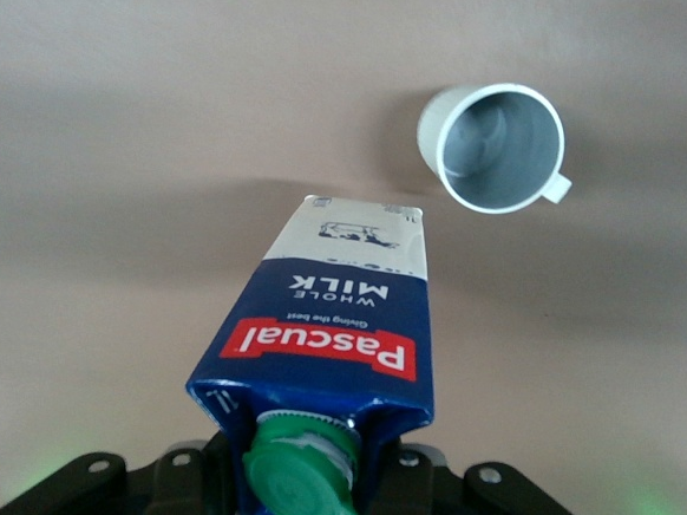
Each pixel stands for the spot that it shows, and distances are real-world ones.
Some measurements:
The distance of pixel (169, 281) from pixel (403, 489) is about 378mm.
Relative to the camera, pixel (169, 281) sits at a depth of 433mm.
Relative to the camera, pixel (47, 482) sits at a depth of 103mm.
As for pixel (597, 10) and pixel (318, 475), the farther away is pixel (597, 10).
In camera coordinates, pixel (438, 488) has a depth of 111mm.
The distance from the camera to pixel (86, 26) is 350mm.
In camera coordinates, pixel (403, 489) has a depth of 100mm.
